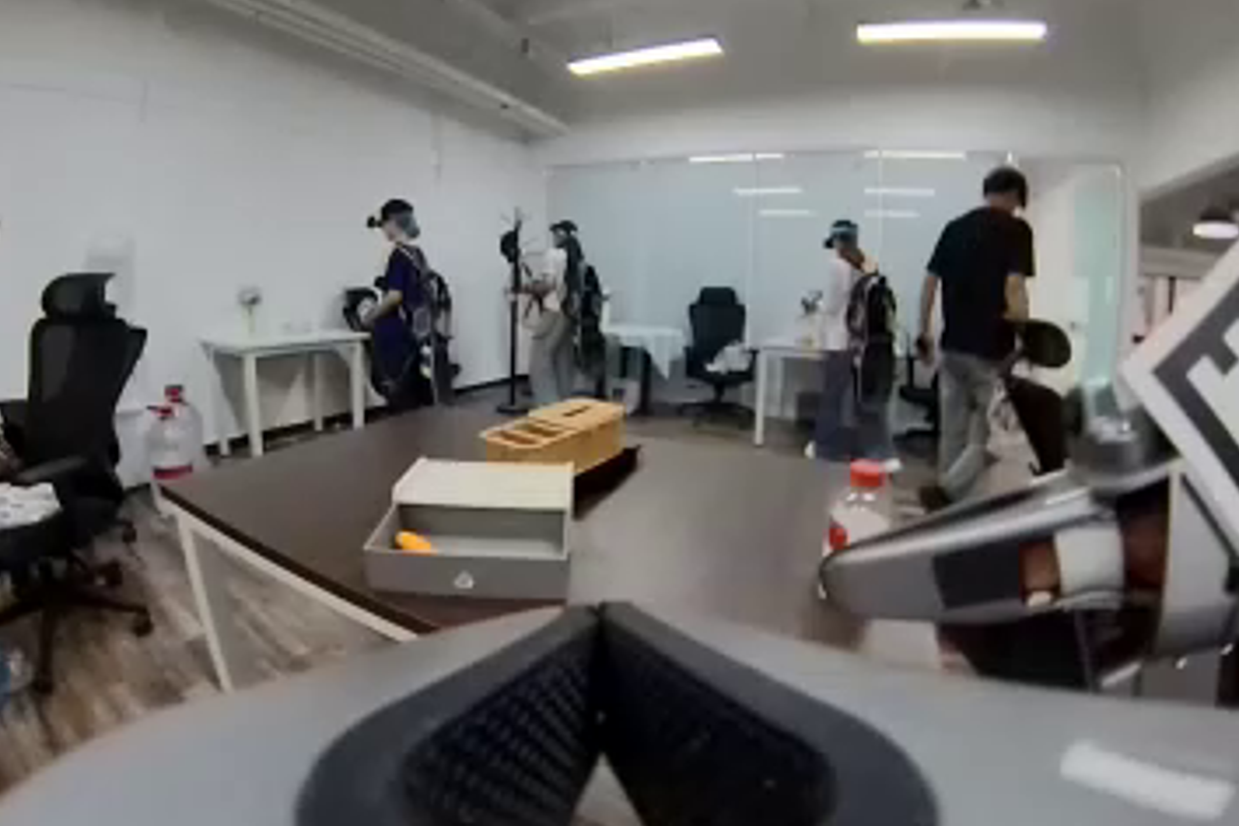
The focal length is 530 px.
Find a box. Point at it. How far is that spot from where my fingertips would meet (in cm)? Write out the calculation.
Where the fingertips would meet: at (619, 594), depth ~ 11.0 cm
Box: at (575, 432), depth ~ 95.9 cm
Ahead = object depth - fingertip depth = 95.9 - 11.0 = 84.9 cm
Right of the fingertips ~ -2.1 cm
Down from the fingertips ~ 9.3 cm
Distance = sqrt(ahead**2 + right**2 + down**2) = sqrt(84.9**2 + (-2.1)**2 + 9.3**2) = 85.4 cm
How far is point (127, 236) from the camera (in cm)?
230.5
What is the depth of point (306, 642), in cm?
141.5
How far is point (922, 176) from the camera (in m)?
3.507
